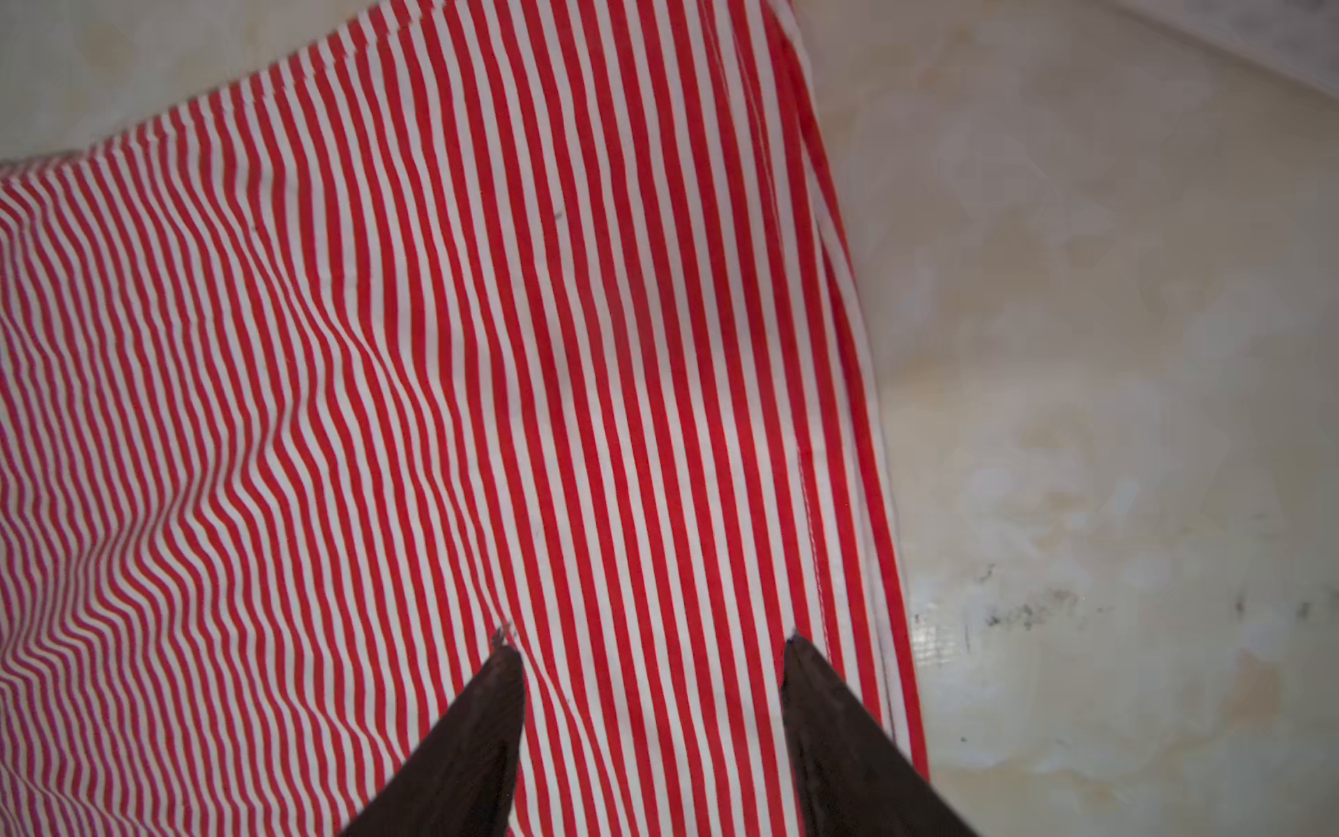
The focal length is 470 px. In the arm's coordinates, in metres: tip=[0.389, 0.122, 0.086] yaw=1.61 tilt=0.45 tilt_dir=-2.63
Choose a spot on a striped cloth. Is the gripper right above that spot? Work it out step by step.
Striped cloth: at (434, 358)
Where the gripper would land: (693, 535)
Error right in the image ≈ -0.098 m
Error up in the image ≈ 0.059 m
Image right, in the arm's axes = (cos(yaw), sin(yaw)) = (cos(1.61), sin(1.61)) = (-0.039, 0.999)
Image up, in the arm's axes = (-sin(yaw), cos(yaw)) = (-0.999, -0.039)
Move = error right × image right + error up × image up = -0.098 × (-0.039, 0.999) + 0.059 × (-0.999, -0.039) = (-0.055, -0.100) m
Goal = tip + move = (0.389, 0.122) + (-0.055, -0.100) = (0.334, 0.022) m
Distance to move = √((-0.055)² + (-0.100)²) = 0.114 m
Lined up (within 0.02 m)? 0.114 ≥ 0.02, so no
